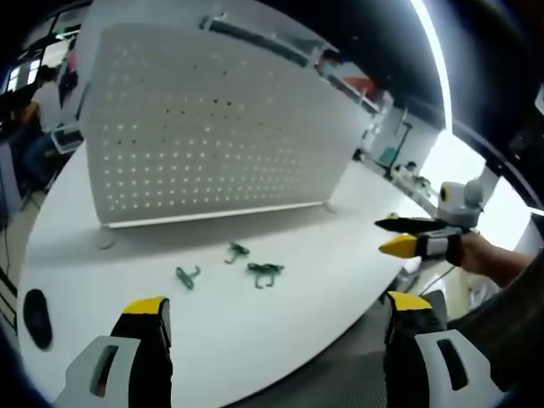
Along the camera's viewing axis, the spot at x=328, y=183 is 63.9 centimeters out.
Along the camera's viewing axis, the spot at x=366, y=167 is 183.8 centimeters out.
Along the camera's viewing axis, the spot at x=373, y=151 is 447.9 centimeters out.
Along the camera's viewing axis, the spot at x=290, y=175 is 50.3 centimeters out.
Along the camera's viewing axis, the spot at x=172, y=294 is 24.8 centimeters out.
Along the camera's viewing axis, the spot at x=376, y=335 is 29.5 centimeters out.
